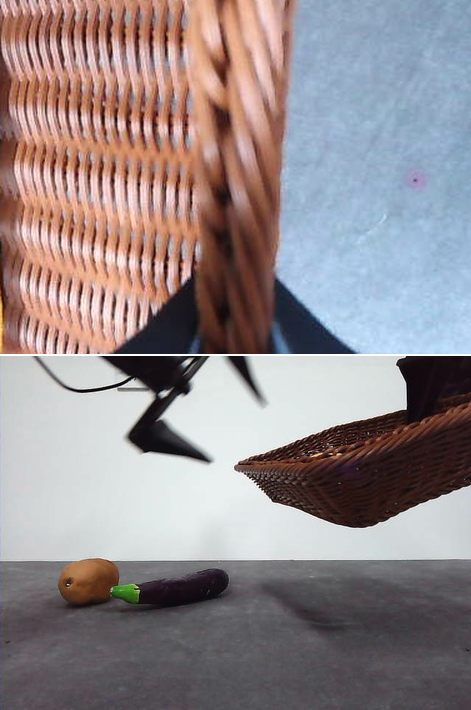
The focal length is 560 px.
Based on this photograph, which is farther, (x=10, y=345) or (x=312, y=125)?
(x=312, y=125)

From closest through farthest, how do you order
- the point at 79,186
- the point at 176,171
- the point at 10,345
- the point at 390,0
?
the point at 176,171
the point at 79,186
the point at 10,345
the point at 390,0

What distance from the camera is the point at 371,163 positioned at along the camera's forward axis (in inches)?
12.53

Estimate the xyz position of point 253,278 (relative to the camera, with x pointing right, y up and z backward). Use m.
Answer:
(0.003, -0.017, -0.095)

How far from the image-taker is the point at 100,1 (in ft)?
0.59

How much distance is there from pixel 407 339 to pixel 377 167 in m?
0.10

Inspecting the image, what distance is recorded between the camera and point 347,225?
323mm

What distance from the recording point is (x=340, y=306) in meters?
0.33

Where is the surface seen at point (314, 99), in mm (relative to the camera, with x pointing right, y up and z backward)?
(45, 45, -322)

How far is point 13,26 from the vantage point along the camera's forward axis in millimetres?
202

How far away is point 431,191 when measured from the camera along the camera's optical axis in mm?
313

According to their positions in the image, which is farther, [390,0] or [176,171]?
[390,0]

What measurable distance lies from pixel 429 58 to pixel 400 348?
0.16m

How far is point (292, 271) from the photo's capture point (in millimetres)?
331

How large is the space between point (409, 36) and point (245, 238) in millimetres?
251

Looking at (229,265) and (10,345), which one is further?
(10,345)

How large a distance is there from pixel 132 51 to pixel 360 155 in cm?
18.0

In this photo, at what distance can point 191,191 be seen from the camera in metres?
0.17

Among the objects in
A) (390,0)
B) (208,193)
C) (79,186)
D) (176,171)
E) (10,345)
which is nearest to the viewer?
(208,193)

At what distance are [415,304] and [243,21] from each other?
26.9 centimetres

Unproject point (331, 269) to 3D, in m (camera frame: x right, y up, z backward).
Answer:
(0.056, -0.054, -0.326)

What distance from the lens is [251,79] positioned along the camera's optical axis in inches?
3.50

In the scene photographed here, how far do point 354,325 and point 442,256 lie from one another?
0.06 metres
